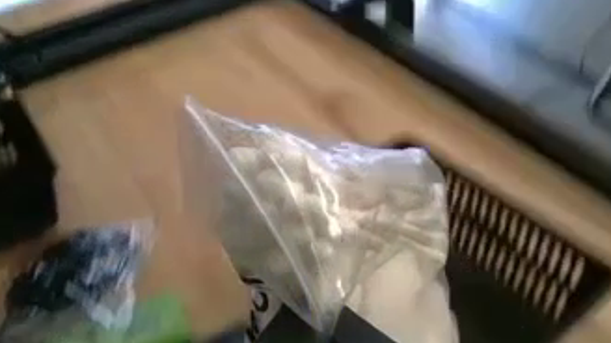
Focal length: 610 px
Let me know whether the spot at pixel 133,2 is farther from the camera than 900 mm. (Y/N)
Answer:
N
What is the direct line distance between the white crinkly packet near 345,248 and the spot at pixel 133,2?
Answer:
I get 600 mm.
What is the depth value of the white crinkly packet near 345,248?
Answer:
115 mm or so.
I'd like the distance from the camera to the spot at pixel 164,4.
Answer:
Its depth is about 650 mm.
